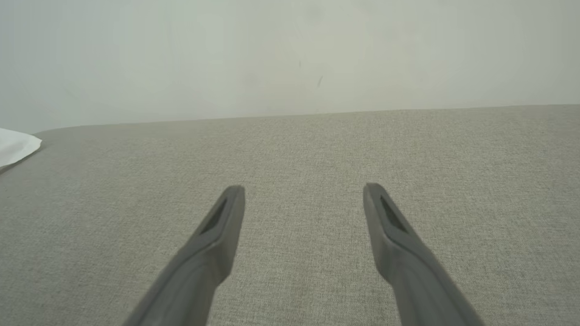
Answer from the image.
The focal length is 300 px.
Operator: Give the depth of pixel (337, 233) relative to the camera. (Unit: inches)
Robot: roughly 9 inches
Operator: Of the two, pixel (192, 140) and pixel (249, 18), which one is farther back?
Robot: pixel (249, 18)
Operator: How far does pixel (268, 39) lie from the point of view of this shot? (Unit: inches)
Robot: roughly 22 inches
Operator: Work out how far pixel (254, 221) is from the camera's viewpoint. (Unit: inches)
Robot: roughly 10 inches
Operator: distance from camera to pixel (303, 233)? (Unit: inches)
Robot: roughly 9 inches
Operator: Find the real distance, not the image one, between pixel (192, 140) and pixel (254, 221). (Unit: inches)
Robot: roughly 8 inches
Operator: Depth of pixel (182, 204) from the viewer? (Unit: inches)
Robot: roughly 11 inches
